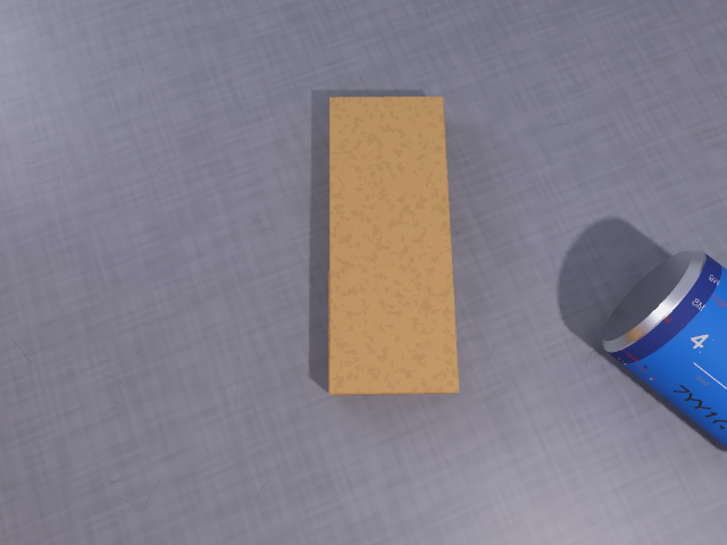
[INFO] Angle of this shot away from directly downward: 14°
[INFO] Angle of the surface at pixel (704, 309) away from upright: 83°
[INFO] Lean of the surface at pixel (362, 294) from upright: 90°
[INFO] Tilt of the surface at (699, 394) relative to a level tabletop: 64°
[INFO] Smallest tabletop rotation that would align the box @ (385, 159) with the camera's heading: 4°
